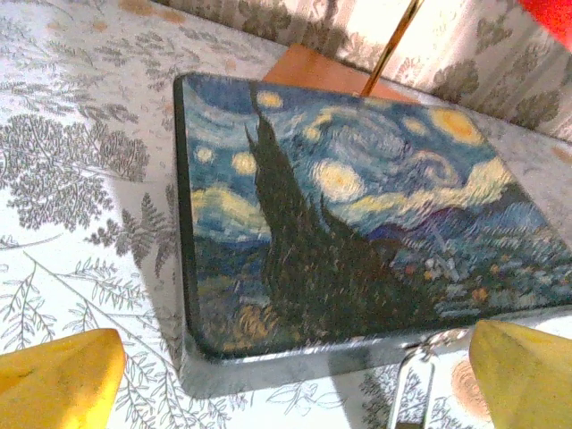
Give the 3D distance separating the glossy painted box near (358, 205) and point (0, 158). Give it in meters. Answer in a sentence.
The distance separating the glossy painted box near (358, 205) and point (0, 158) is roughly 0.246 m.

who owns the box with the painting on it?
Can't tell who owns it from the photo.

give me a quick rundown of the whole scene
A box-like item with a swirling night-sky painting on top sits in the middle, with a shiny silver metal piece at its front edge. Behind it are a flat orange-brown item and a thin gold-colored stick, and a bit of something bright red shows in the top right corner. Yellow gripper fingers poke in at the lower left and right.

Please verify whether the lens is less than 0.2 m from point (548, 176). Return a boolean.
false

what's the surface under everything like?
Whitish, with a gray leaf and plant print

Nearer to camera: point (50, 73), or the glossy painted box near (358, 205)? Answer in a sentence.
Comparing point (50, 73) and the glossy painted box near (358, 205), the smaller distance from the camera belongs to the glossy painted box near (358, 205).

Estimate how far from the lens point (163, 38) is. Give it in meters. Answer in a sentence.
Measured from the camera, point (163, 38) is 0.385 m away.

